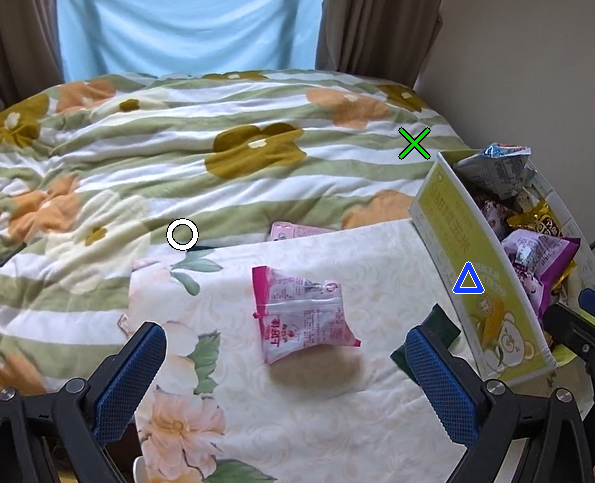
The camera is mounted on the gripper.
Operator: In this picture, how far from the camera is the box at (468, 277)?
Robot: 30.2cm
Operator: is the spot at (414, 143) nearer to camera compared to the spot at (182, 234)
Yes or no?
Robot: no
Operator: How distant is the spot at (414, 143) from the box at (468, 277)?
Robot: 70.3cm
